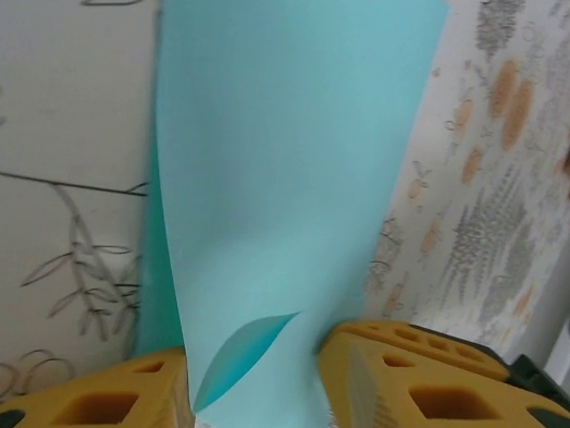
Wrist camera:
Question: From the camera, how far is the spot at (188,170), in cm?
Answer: 8.7 cm

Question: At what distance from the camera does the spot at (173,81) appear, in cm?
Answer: 7.8 cm

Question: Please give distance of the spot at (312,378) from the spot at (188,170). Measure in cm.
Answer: 10.8 cm

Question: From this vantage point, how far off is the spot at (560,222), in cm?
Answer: 51.6 cm

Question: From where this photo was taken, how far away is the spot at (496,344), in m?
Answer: 0.482 m

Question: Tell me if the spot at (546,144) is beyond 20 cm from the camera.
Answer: yes

